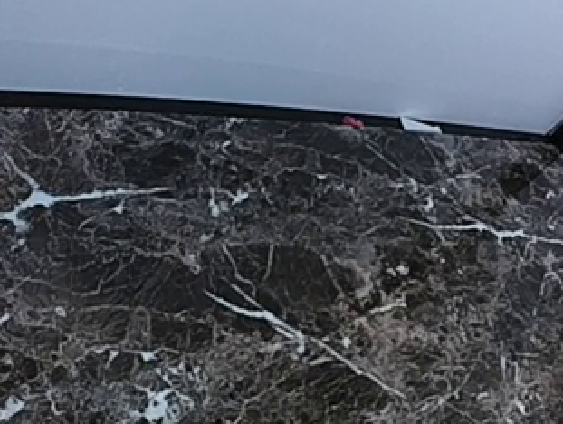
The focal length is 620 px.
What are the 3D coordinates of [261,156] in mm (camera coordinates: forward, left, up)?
(537, 17, 48)

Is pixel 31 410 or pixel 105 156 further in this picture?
pixel 105 156

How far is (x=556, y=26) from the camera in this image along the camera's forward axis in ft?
2.230

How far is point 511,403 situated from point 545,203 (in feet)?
1.101

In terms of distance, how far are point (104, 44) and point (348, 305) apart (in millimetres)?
284

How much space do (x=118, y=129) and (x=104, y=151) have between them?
0.027m

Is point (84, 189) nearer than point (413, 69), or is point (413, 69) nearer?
point (84, 189)

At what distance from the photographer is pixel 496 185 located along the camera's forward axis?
0.712 m

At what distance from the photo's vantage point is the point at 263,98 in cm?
60.7

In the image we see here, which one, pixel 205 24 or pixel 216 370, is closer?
pixel 216 370

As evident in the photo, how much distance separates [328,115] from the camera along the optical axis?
628 mm

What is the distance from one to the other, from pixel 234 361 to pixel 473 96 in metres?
0.507

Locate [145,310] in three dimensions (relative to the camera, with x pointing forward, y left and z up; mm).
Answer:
(397, 89, -64)

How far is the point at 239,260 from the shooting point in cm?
45.9

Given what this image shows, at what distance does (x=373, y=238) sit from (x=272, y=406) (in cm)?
20.3

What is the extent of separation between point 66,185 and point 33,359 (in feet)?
0.436

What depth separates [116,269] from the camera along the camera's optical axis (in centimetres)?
40.4

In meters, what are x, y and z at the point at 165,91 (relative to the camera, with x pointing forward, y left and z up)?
(0.545, 0.105, 0.107)

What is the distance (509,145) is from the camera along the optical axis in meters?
0.791

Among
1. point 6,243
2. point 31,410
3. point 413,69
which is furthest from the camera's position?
point 413,69

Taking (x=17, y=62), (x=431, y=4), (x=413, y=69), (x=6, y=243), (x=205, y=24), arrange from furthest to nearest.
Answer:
(x=413, y=69), (x=431, y=4), (x=205, y=24), (x=17, y=62), (x=6, y=243)

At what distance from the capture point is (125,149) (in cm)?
46.9

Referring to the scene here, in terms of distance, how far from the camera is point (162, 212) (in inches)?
17.72
